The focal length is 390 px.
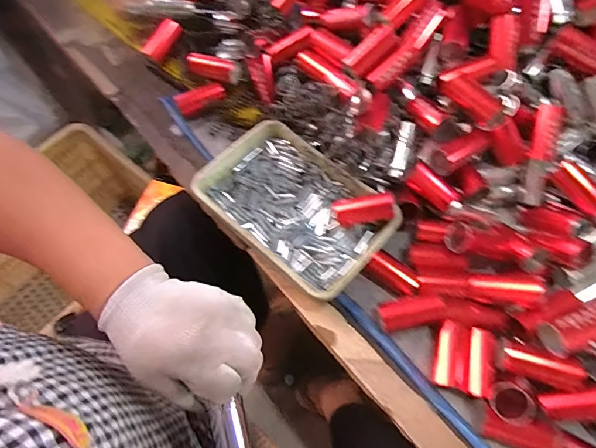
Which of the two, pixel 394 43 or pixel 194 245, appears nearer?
pixel 394 43

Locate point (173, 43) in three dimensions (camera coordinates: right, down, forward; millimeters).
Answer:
(-183, -265, 571)

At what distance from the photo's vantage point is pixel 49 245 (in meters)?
0.320

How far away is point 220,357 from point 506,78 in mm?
420

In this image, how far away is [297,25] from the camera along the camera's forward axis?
506 mm

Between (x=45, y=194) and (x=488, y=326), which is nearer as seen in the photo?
(x=45, y=194)

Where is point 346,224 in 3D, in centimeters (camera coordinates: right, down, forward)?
(5.3, 0.1, 42.5)

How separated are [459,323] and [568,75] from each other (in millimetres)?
307

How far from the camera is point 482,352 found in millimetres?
372

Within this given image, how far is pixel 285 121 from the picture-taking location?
484 millimetres

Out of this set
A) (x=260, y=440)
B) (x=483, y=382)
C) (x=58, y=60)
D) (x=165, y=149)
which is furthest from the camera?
(x=58, y=60)

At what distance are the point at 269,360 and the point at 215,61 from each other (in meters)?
0.643

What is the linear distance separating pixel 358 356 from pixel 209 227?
355 millimetres

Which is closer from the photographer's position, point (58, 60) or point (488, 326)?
point (488, 326)

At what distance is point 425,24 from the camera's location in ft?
1.512

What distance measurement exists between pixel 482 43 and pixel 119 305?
20.15 inches

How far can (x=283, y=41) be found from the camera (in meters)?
0.503

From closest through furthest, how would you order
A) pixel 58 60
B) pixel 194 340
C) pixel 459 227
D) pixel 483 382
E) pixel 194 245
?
pixel 194 340
pixel 483 382
pixel 459 227
pixel 194 245
pixel 58 60

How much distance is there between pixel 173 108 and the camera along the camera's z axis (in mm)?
511

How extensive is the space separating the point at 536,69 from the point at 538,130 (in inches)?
2.86

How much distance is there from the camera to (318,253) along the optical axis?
42.5cm

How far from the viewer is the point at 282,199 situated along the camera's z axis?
456 mm

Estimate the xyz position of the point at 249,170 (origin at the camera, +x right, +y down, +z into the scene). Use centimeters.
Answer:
(-5.9, -6.4, 46.6)
